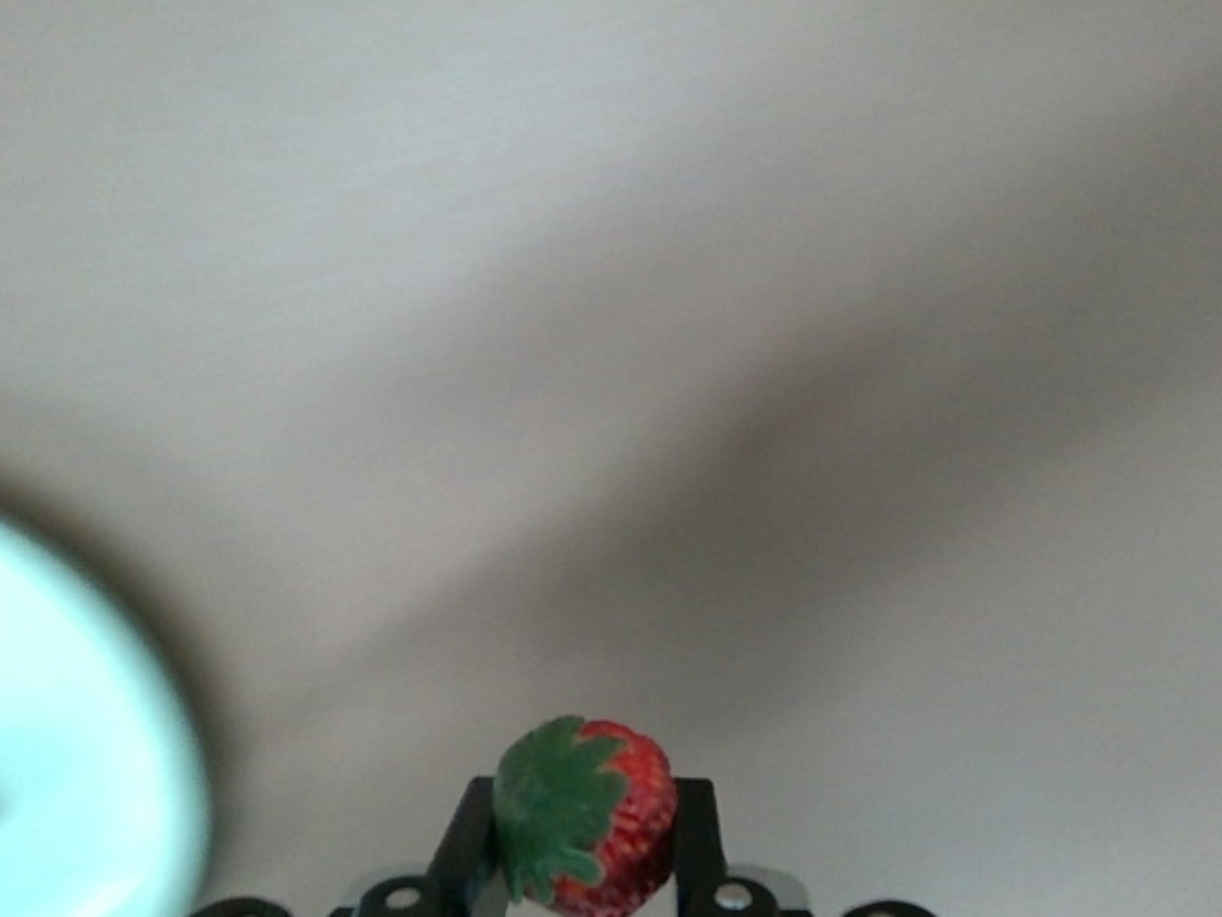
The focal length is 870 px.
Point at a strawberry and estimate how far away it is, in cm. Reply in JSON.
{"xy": [587, 821], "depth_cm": 13.6}
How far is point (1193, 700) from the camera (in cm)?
28.3
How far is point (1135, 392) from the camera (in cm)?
25.0
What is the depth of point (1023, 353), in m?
0.244
